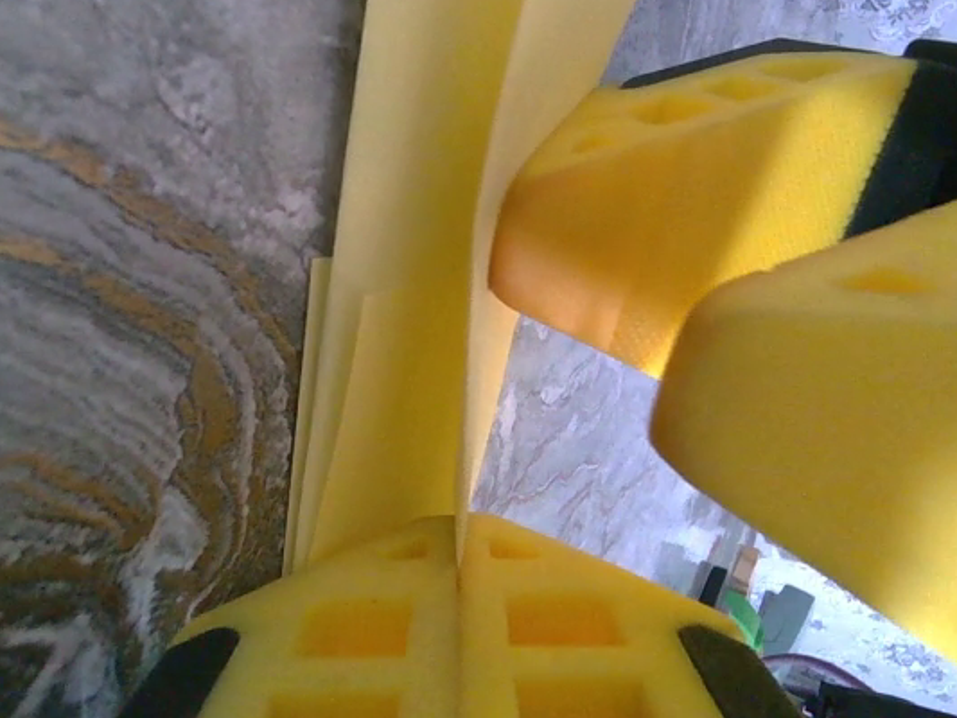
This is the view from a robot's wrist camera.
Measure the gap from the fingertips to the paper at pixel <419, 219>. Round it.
2 inches.
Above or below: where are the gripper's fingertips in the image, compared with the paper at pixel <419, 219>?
Below.
